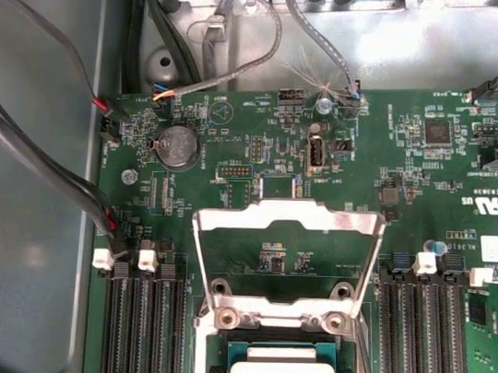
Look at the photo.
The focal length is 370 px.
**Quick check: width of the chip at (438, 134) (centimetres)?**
Around 1.1 centimeters.

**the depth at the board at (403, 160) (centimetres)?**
Around 16.9 centimeters.

